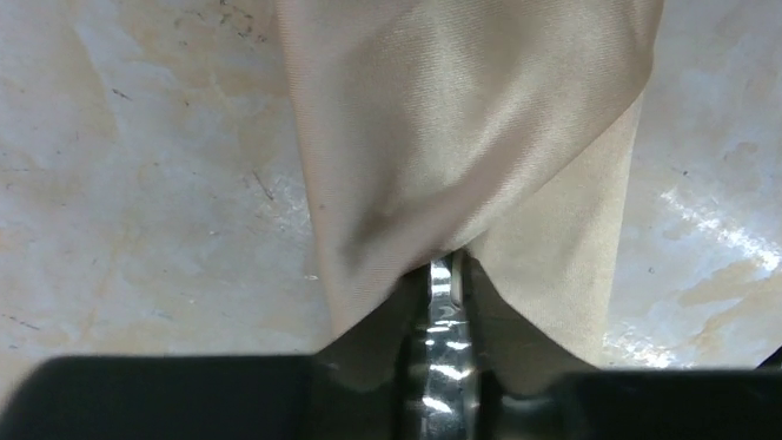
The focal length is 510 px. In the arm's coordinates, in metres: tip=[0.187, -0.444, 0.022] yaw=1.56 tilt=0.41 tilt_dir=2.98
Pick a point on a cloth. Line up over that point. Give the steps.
Cloth: at (469, 27)
Where the gripper would land: (443, 258)
Offset right in the image ≈ 0.005 m
Offset up in the image ≈ 0.068 m
Image right, in the arm's axes = (cos(yaw), sin(yaw)) = (cos(1.56), sin(1.56)) = (0.011, 1.000)
Image up, in the arm's axes = (-sin(yaw), cos(yaw)) = (-1.000, 0.011)
Move = offset right × image right + offset up × image up = 0.005 × (0.011, 1.000) + 0.068 × (-1.000, 0.011) = (-0.068, 0.006) m
Target = tip + move = (0.187, -0.444) + (-0.068, 0.006) = (0.119, -0.438) m
Length of the move = √((-0.068)² + 0.006²) = 0.068 m
Lined up to begin with (within 0.02 m)? 0.068 ≥ 0.02, so no
